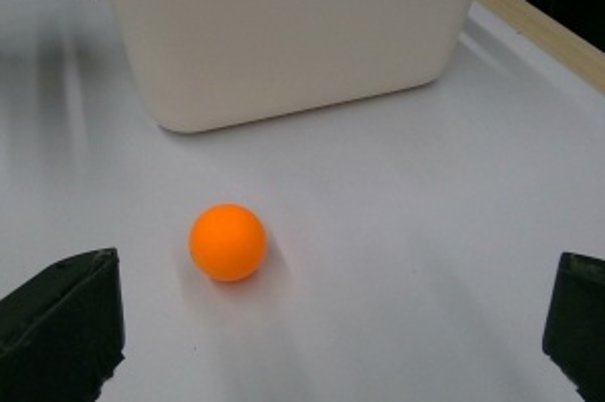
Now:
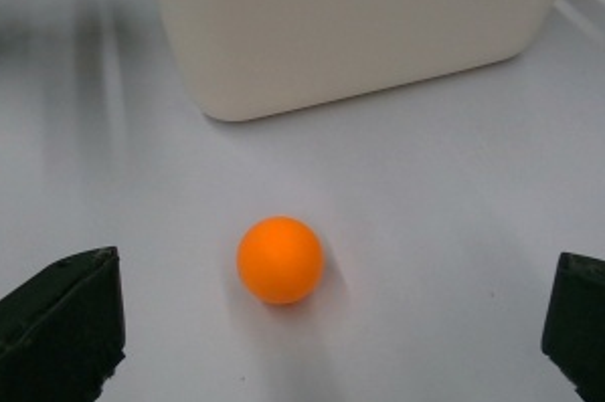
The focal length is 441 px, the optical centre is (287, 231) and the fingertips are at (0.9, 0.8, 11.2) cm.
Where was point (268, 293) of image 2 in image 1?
[218, 272]
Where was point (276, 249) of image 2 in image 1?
[225, 231]
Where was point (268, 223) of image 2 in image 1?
[218, 209]
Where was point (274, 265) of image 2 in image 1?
[223, 246]
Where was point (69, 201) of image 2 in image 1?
[32, 203]
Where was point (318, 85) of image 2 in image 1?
[263, 100]
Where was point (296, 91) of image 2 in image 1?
[243, 105]
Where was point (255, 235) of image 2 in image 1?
[207, 220]
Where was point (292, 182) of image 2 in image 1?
[241, 185]
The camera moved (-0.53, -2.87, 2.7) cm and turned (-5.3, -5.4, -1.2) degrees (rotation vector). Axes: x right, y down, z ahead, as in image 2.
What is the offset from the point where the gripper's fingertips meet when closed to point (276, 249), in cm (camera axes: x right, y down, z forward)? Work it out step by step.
Same point in image 1: (225, 231)
Lens distortion: small
With the camera's turn undone = (225, 231) rotated by (5.3, 5.4, 1.2) degrees = (267, 189)
Shift in y = 189 - 249 = -60 px
Pixels from centre = 189 - 231 = -42 px
Depth = (focal length · move down - pixels from centre · move ahead) / shift = (441 · (-2.87) - (-42) · 2.7) / (-60) = (-1265.67 - (-113.4)) / (-60) = -1152.27 / (-60) = 19.2 cm
Right of the camera = (x - centre x) · depth / focal length = (276 - 287) · 19.2 / 441 = -0.5 cm
Down from the camera = (y - centre y) · depth / focal length = (249 - 231) · 19.2 / 441 = 0.8 cm
From the fingertips = (right, down, depth) - fingertips = (-0.5, 0.8, 19.2) - (0.9, 0.8, 11.2) = (-1.4, 0.0, 8.0) cm
Between the fingers? no
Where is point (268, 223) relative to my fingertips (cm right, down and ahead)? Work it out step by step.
Same point in image 1: (218, 209)
Lens distortion: small
With the camera's turn undone = (218, 209) rotated by (5.3, 5.4, 1.2) degrees = (261, 167)
Shift in y = 167 - 223 = -56 px
Pixels from centre = 167 - 231 = -64 px
Depth = (focal length · move down - pixels from centre · move ahead) / shift = (441 · (-2.87) - (-64) · 2.7) / (-56) = (-1265.67 - (-172.8)) / (-56) = -1092.87 / (-56) = 19.5 cm
Right of the camera = (x - centre x) · depth / focal length = (268 - 287) · 19.5 / 441 = -0.8 cm
Down from the camera = (y - centre y) · depth / focal length = (223 - 231) · 19.5 / 441 = -0.4 cm
From the fingertips = (right, down, depth) - fingertips = (-0.8, -0.4, 19.5) - (0.9, 0.8, 11.2) = (-1.7, -1.2, 8.3) cm
Between the fingers? no
